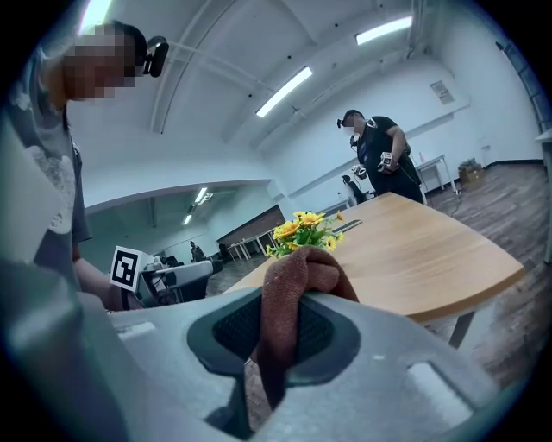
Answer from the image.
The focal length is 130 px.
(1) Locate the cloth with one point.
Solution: (293, 284)
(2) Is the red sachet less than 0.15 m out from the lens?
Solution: not found
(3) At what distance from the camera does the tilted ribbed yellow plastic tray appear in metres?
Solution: not visible
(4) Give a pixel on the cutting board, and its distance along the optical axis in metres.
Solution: no cutting board visible
